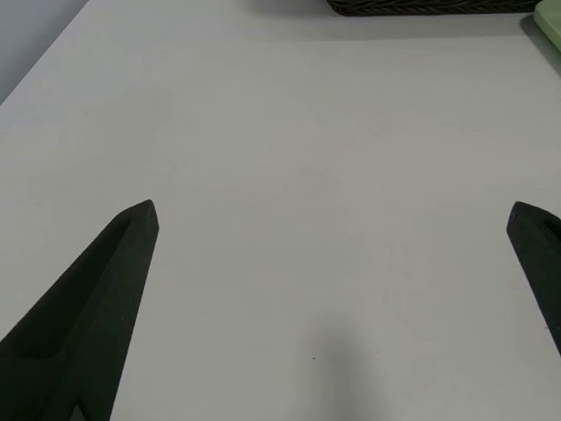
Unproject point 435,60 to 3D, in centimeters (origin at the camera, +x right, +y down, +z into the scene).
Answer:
(12.0, -11.6, 37.0)

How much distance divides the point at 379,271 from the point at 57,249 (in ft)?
0.53

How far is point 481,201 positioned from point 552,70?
0.556ft

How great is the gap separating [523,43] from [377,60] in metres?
0.12

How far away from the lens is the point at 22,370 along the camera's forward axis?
0.235ft

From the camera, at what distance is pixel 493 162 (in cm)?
27.6

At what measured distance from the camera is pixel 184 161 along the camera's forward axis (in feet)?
0.96

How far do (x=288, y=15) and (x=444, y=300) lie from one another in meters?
0.34

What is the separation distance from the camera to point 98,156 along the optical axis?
11.88 inches

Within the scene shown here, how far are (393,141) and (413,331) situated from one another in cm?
13.6

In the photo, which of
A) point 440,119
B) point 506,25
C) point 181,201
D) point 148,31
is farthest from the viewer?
point 148,31

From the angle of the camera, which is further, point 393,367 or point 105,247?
point 393,367

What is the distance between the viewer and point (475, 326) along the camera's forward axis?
196 mm

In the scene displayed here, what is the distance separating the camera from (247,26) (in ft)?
1.43

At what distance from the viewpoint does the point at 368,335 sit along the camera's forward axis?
0.20m

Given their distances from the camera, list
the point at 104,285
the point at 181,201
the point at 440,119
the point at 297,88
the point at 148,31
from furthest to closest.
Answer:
the point at 148,31, the point at 297,88, the point at 440,119, the point at 181,201, the point at 104,285

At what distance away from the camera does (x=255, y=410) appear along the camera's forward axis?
0.18 metres

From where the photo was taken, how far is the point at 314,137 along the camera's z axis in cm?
30.4

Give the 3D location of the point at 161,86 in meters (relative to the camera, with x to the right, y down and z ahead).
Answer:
(-0.089, -0.093, 0.363)

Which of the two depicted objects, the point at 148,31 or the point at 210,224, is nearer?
the point at 210,224

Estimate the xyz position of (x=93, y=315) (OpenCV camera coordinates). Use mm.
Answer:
(-33, 18, 83)

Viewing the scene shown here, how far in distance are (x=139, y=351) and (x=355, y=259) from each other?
0.10 meters

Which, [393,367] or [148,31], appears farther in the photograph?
[148,31]
